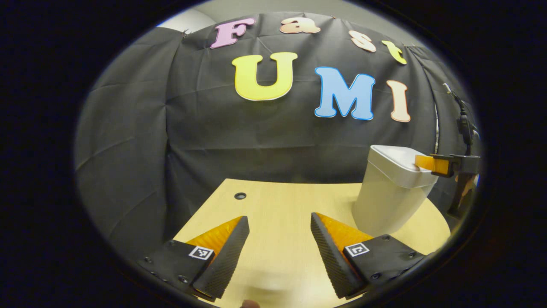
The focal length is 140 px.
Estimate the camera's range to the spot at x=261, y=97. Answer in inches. 25.8 inches.
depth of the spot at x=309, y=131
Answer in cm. 69.7 centimetres.
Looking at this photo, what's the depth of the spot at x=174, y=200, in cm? 83.6 centimetres.
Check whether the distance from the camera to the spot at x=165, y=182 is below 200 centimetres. Yes.
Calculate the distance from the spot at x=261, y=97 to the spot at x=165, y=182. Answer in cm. 93.5 centimetres.
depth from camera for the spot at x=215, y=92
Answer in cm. 65.6 centimetres.
